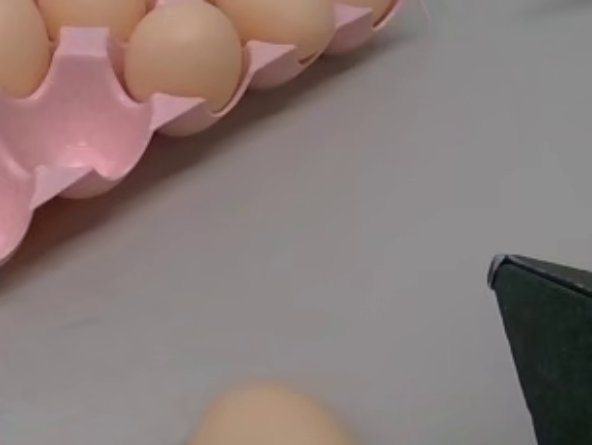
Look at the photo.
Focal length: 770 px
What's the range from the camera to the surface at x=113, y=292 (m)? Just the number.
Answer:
0.212
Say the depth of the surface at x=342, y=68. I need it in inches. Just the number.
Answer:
12.0
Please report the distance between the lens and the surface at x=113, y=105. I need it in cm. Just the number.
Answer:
24.3
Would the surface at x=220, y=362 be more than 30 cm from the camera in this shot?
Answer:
No.
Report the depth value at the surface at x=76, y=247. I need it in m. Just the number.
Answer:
0.222
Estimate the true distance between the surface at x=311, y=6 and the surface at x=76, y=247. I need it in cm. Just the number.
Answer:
11.4
